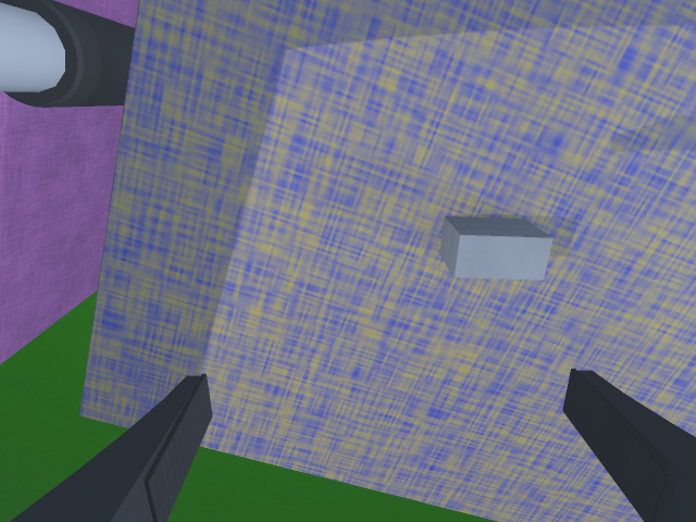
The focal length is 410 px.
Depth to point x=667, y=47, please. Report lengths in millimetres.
Looks like 368 millimetres.
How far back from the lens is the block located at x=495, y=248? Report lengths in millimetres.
369 millimetres, roughly.
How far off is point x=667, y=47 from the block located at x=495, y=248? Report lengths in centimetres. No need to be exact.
~24 centimetres
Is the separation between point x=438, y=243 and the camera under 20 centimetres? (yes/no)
no
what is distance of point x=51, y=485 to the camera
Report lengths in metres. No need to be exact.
1.71 metres.
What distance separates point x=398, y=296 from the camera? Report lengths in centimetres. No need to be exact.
Point x=398, y=296 sits about 46 centimetres away.
